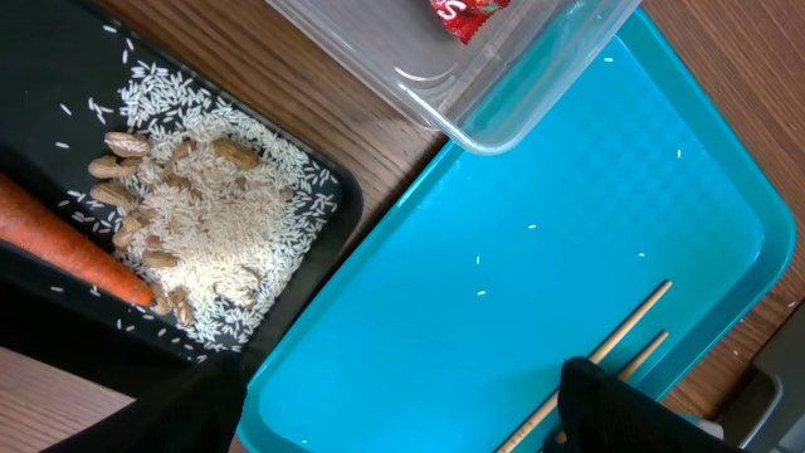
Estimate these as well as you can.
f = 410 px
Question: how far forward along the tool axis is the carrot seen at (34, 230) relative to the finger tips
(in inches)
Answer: 5.1 inches.

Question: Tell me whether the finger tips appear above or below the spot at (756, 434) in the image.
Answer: Above.

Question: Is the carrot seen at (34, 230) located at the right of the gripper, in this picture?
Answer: No.

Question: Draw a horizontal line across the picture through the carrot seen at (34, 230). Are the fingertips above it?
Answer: No.

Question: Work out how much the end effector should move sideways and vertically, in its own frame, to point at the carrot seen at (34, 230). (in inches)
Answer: 8.1 inches to the left and 1.1 inches down.

